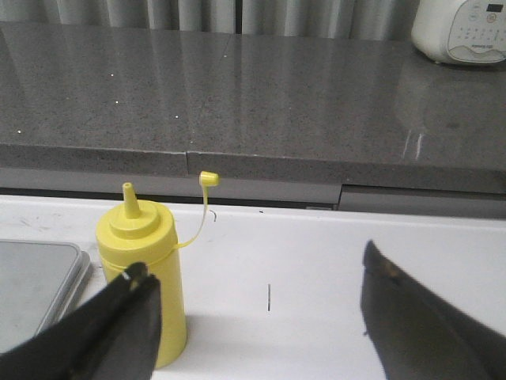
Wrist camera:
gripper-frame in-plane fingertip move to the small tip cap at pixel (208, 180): Left by 3 cm, down by 2 cm.
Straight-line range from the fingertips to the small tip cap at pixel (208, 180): 16 cm.
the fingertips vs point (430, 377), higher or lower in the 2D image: Higher.
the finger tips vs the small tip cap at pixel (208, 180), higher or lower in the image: Lower.
